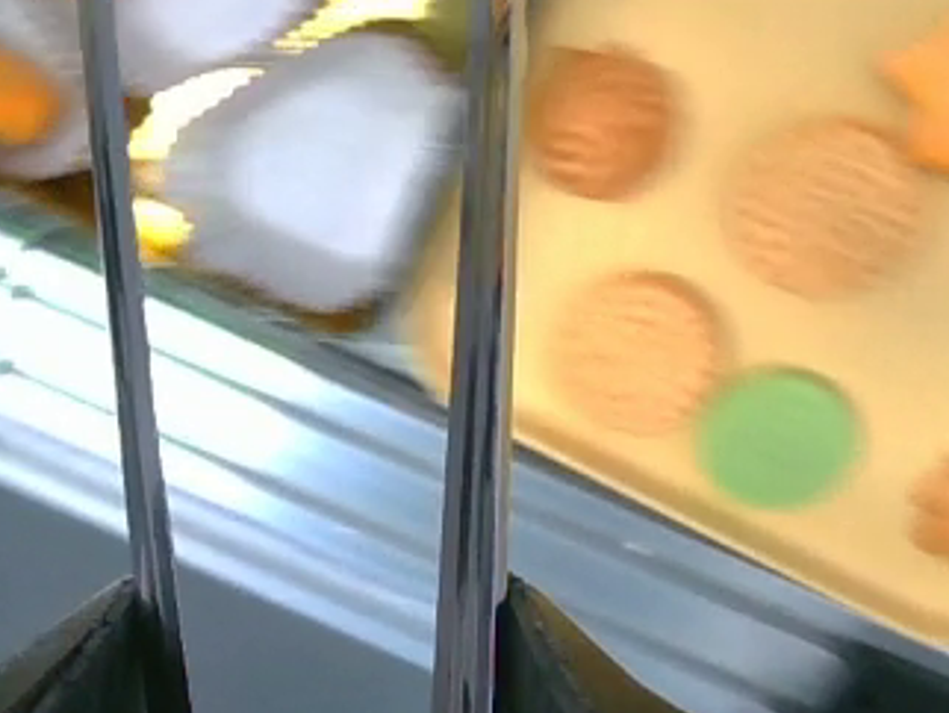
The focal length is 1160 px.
> Suppose the picture were reflected as in a mirror. Where would the gripper sit relative to the orange cookie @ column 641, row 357, left or right?
right
> If the robot turned its wrist camera as little as possible so that the orange cookie ended up dead centre, would it turn right or left?
right
